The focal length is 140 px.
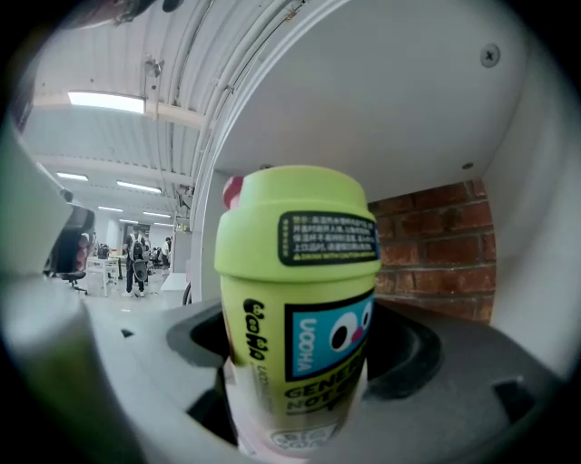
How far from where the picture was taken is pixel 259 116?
7.3 centimetres

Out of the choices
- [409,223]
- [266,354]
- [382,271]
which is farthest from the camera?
[382,271]

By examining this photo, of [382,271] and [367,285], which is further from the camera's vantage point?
[382,271]

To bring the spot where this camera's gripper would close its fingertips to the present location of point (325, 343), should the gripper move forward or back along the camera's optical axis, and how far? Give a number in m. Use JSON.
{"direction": "back", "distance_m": 0.059}

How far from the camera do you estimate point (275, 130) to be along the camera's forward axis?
0.085 metres

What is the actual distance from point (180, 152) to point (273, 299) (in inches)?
131.11

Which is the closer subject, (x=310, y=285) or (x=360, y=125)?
(x=310, y=285)

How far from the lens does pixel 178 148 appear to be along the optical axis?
73.95 inches

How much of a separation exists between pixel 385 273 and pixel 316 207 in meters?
0.304

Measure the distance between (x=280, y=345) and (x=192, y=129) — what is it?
9.014 feet

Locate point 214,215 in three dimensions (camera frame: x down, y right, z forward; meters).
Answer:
(-0.014, -0.077, 0.121)

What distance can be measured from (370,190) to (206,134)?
2.030m

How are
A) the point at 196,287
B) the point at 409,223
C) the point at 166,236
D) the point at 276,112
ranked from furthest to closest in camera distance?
the point at 166,236 > the point at 196,287 > the point at 409,223 > the point at 276,112

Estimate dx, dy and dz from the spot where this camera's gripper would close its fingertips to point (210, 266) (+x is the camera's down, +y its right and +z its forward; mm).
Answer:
(-19, -70, 6)

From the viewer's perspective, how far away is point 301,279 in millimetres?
45

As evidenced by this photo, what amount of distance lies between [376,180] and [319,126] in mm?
106

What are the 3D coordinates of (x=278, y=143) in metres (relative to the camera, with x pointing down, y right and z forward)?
(-0.069, -0.013, 0.098)

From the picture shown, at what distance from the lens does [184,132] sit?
1595mm

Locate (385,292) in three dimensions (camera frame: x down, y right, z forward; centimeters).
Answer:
(13.8, 20.1, 25.5)

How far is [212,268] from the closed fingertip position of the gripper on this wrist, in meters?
0.071

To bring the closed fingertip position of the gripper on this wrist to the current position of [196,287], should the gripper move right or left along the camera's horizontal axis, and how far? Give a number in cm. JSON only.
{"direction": "left", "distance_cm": 51.6}

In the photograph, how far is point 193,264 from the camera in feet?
2.059

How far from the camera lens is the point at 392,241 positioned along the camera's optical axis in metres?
0.258

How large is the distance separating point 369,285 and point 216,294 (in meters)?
0.133

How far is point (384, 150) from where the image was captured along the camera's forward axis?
0.318 ft

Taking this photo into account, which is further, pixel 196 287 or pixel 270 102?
pixel 196 287

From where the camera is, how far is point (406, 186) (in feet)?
0.493
